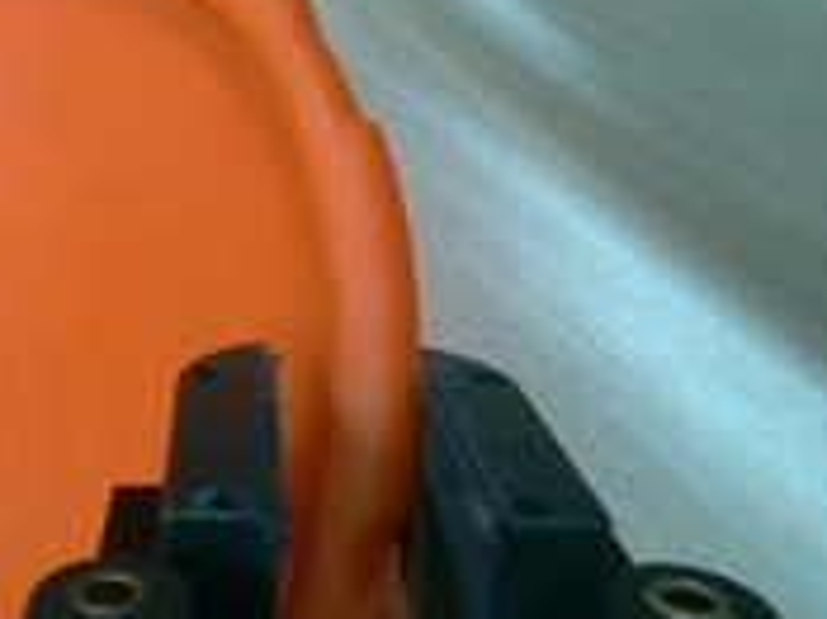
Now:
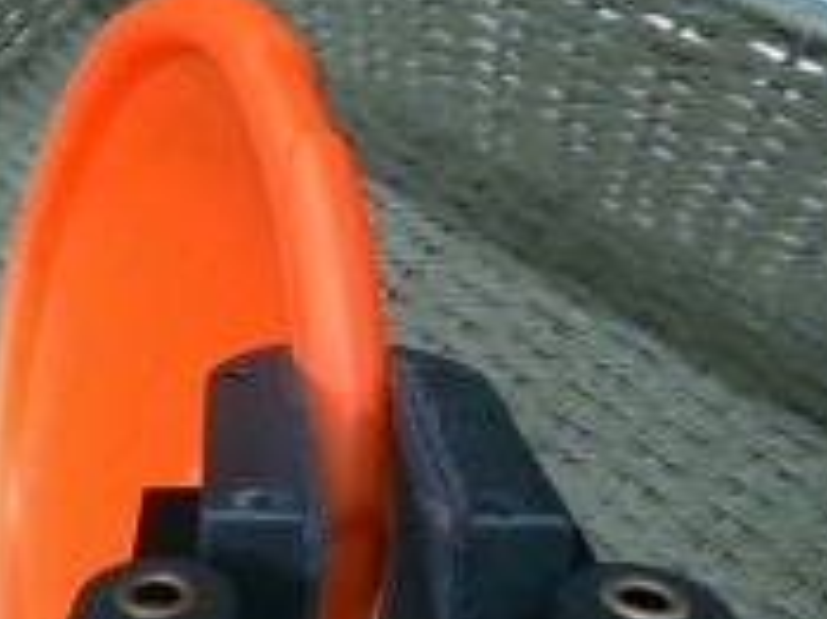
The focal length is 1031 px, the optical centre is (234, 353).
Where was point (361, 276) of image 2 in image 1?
moved
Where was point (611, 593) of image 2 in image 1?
on the gripper
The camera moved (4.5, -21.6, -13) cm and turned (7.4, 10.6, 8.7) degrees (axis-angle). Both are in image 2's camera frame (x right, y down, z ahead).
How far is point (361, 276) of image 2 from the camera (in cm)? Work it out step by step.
Match in image 1: it moved, so can't triangulate
Estimated depth ≈ 9.4 cm
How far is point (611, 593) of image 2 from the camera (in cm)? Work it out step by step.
Match in image 1: it moves with the camera, so can't triangulate
Estimated depth ≈ 6.9 cm
